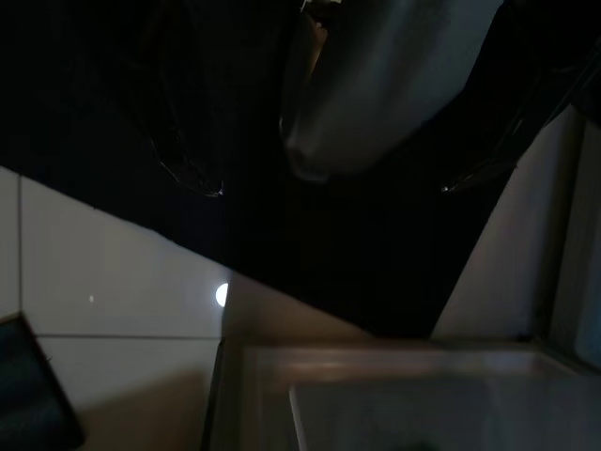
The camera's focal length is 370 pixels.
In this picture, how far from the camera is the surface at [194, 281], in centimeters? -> It's roughly 55.1 cm from the lens.
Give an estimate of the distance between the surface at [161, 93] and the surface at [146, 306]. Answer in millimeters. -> Straight line: 535 mm.
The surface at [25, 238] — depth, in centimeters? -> Roughly 51.3 cm from the viewpoint.
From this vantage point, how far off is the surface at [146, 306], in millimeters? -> Roughly 546 mm from the viewpoint.
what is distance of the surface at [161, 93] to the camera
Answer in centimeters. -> I'd say 6.9 cm.
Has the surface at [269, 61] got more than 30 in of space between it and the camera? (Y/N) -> N
